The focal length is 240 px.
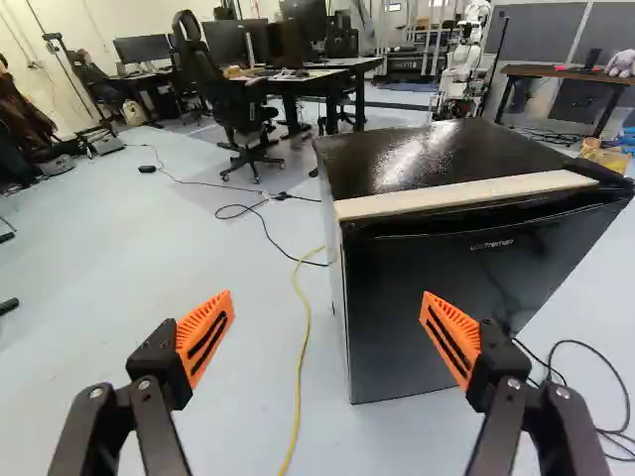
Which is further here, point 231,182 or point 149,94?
point 149,94

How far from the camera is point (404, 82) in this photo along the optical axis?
5131 mm

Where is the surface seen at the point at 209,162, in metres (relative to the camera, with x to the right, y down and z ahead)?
(-1.388, -1.011, 2.783)

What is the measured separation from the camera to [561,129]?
8.290 ft

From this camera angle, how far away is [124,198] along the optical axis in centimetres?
226.5

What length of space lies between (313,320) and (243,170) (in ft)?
6.634

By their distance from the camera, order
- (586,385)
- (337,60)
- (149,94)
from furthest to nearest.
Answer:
(149,94)
(337,60)
(586,385)

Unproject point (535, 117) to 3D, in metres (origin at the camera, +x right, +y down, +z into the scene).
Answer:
(2.407, -1.511, 2.681)

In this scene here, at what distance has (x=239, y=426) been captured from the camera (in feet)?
2.691

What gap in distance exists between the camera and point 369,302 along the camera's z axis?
17.35 inches

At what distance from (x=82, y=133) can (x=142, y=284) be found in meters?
3.763

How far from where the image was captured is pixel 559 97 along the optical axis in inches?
94.93

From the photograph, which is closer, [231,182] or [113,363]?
[113,363]

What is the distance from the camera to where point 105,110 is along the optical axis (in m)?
4.757

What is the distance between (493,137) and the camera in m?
0.530

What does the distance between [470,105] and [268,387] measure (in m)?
3.156

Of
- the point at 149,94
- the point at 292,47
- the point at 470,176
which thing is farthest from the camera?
the point at 149,94

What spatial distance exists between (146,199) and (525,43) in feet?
13.141

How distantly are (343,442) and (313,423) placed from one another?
0.381ft

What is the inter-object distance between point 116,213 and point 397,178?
257.9cm

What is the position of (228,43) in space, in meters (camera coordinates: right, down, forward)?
(-0.815, -1.690, 1.919)

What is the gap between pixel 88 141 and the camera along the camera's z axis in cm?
335.6

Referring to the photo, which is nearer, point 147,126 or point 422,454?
point 422,454
